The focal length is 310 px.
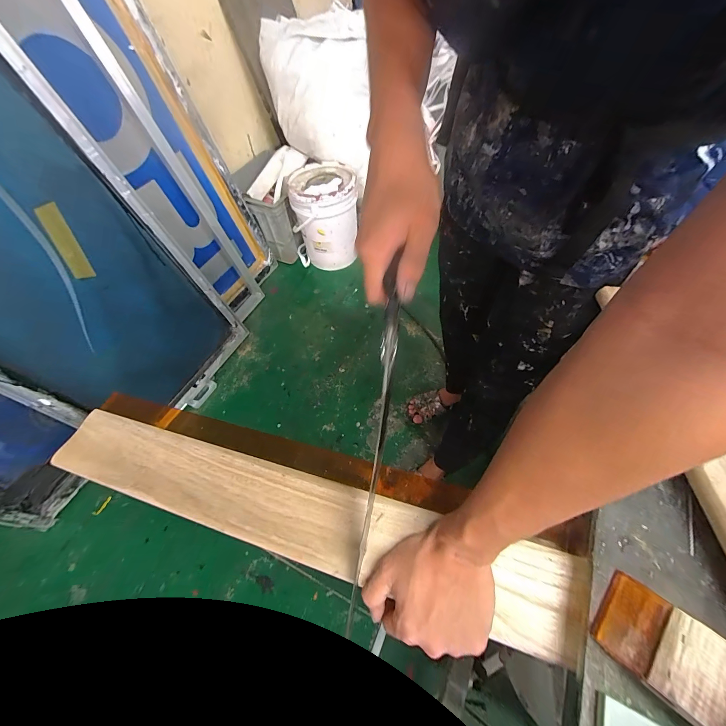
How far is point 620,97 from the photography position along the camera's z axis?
27.0 cm

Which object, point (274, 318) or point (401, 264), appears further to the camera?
point (274, 318)

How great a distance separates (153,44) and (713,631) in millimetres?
1651

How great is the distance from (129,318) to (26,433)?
46.6cm

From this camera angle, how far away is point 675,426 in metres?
0.124

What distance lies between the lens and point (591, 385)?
0.487ft

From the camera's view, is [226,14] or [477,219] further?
[226,14]

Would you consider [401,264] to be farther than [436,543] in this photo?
No

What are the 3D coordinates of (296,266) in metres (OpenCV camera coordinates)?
(-0.346, -0.506, 1.598)

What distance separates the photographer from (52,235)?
76.1cm

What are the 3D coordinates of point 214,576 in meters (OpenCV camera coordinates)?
(-0.433, 0.623, 0.893)

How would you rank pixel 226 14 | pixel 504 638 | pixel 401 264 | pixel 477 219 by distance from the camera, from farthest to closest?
1. pixel 226 14
2. pixel 477 219
3. pixel 504 638
4. pixel 401 264

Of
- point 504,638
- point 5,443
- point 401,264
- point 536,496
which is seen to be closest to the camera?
point 536,496

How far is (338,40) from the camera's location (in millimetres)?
1299

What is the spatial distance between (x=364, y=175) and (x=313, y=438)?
113.9 centimetres

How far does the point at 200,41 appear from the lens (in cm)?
123.9

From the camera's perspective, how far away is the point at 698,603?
25.2 centimetres

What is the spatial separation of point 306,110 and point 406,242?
151.4 centimetres

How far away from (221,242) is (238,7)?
95.6cm

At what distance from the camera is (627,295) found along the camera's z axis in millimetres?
143

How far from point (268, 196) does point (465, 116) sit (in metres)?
1.413

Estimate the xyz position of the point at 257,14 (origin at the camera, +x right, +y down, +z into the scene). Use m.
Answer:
(-0.453, -1.501, 1.315)

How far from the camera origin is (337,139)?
1.334 metres
